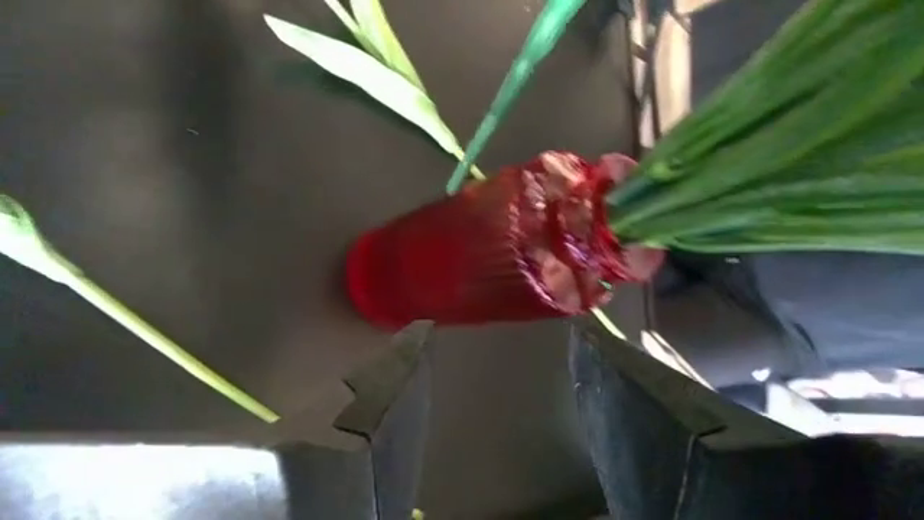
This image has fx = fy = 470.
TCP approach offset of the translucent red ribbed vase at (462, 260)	2 inches.
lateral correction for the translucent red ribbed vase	Left.
